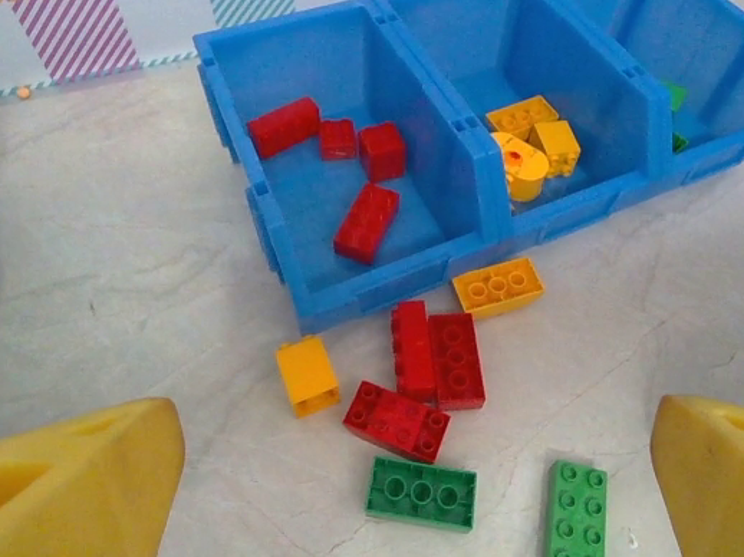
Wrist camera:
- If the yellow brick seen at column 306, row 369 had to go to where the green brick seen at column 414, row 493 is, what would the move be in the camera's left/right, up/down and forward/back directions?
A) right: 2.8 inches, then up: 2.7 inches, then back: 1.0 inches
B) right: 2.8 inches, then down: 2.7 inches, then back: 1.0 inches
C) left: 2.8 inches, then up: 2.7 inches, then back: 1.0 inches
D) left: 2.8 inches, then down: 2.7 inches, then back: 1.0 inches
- B
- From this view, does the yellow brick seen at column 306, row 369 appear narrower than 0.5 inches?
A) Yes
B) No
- B
